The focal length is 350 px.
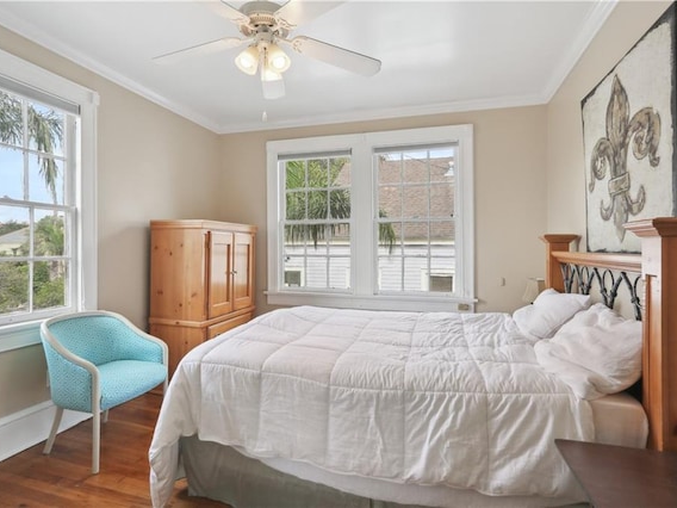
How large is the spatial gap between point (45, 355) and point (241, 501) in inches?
63.9

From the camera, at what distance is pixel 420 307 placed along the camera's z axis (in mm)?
3682

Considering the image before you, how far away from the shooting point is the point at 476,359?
1.67m

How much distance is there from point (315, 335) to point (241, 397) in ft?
1.96

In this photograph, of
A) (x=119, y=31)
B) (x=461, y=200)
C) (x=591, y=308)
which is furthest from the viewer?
(x=461, y=200)

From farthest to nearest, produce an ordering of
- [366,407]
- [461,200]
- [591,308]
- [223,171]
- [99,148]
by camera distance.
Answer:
[223,171], [461,200], [99,148], [591,308], [366,407]

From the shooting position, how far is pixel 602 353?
139cm

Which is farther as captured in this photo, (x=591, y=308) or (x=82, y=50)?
(x=82, y=50)

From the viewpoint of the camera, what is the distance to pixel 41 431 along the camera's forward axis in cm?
237

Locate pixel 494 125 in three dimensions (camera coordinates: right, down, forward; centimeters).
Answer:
(154, -127, 352)

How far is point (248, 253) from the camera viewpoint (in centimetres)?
390

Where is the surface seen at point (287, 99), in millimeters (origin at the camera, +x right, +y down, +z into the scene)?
(-497, -1517, 3466)

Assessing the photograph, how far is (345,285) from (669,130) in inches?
116

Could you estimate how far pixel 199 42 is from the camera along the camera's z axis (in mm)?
2492

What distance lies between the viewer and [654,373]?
4.07ft

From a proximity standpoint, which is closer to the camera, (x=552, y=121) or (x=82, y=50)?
(x=82, y=50)

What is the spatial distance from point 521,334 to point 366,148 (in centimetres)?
250

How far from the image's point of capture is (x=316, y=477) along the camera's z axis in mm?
1539

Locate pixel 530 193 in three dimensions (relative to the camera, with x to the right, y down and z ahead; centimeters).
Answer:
(187, -58, 345)

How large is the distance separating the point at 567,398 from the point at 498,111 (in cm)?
300

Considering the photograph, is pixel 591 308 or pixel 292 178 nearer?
pixel 591 308

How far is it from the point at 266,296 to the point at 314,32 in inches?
109

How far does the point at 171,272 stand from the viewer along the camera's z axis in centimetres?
315
